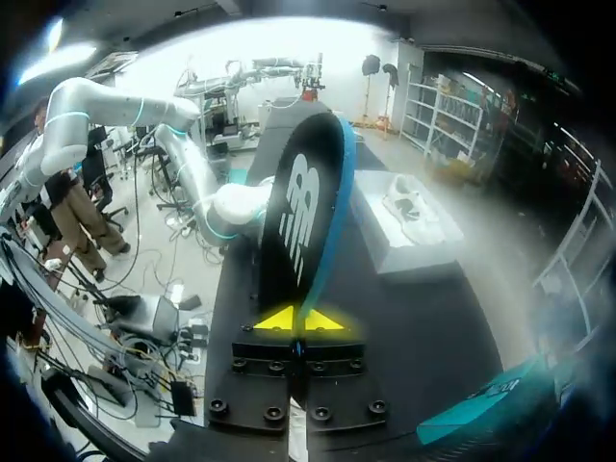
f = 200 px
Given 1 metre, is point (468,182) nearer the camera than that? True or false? False
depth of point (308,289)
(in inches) Approximately 3.7 inches
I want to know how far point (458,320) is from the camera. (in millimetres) Approximately 366 millimetres
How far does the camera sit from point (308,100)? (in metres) Approximately 3.180 metres
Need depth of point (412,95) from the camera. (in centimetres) Approximately 352.0 centimetres
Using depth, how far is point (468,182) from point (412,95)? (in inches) Approximately 110.1 inches
